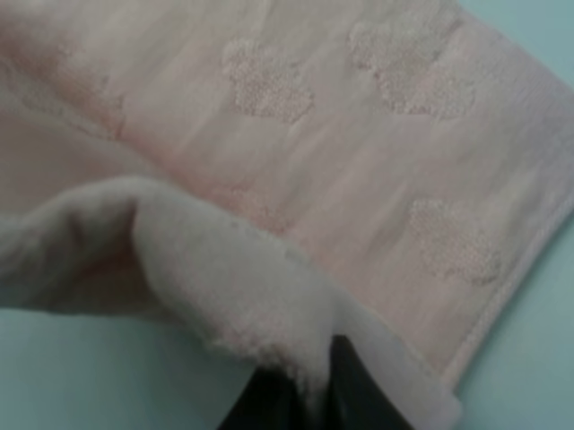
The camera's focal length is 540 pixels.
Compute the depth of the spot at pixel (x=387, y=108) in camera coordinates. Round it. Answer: 21cm
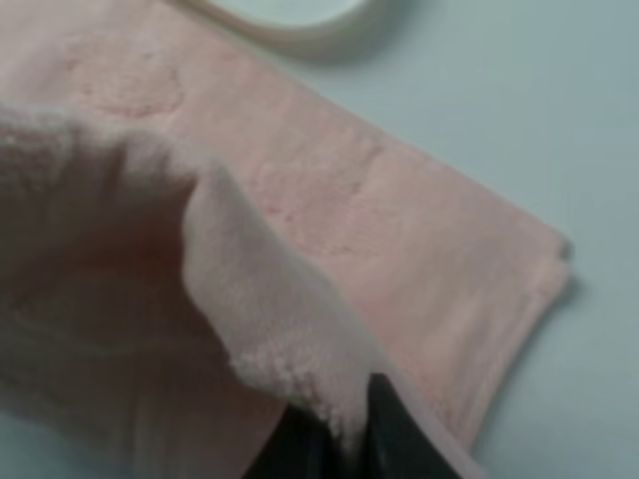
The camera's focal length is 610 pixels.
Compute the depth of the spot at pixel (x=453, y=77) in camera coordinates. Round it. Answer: 22cm
